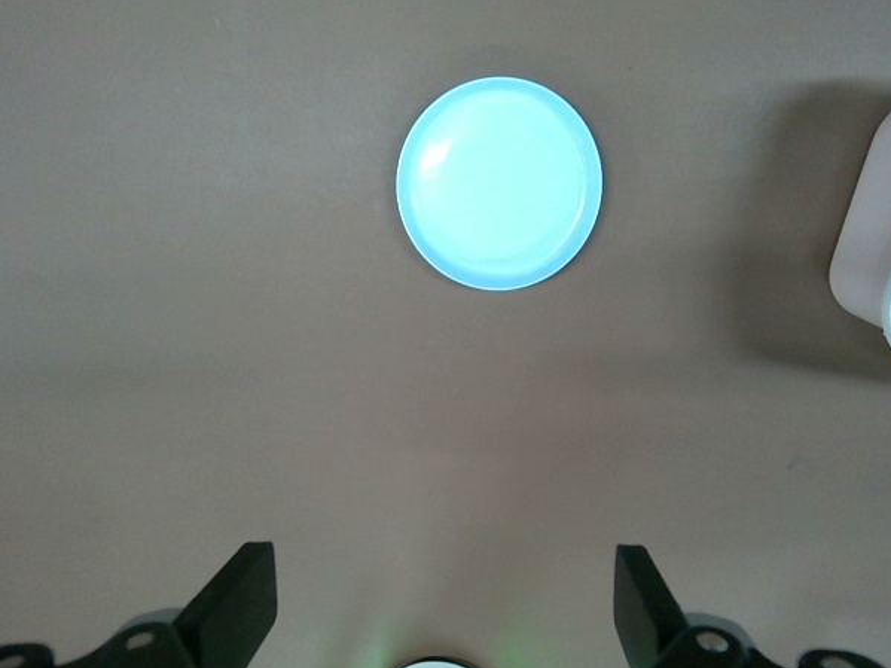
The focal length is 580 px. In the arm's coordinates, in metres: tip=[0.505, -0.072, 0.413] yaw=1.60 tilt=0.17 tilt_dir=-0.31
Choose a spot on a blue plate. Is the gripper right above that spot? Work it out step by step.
Blue plate: at (500, 165)
Spot straight below the gripper: (494, 316)
Error right in the picture ≈ 0.008 m
Error up in the picture ≈ 0.142 m
Picture right, in the arm's axes = (cos(yaw), sin(yaw)) = (cos(1.60), sin(1.60)) = (-0.029, 1.000)
Picture up, in the arm's axes = (-sin(yaw), cos(yaw)) = (-1.000, -0.029)
Move = error right × picture right + error up × picture up = 0.008 × (-0.029, 1.000) + 0.142 × (-1.000, -0.029) = (-0.142, 0.004) m
New position = tip + move = (0.505, -0.072) + (-0.142, 0.004) = (0.363, -0.068) m
Distance to move = √((-0.142)² + 0.004²) = 0.142 m
Lined up (within 0.02 m)? 0.142 ≥ 0.02, so no
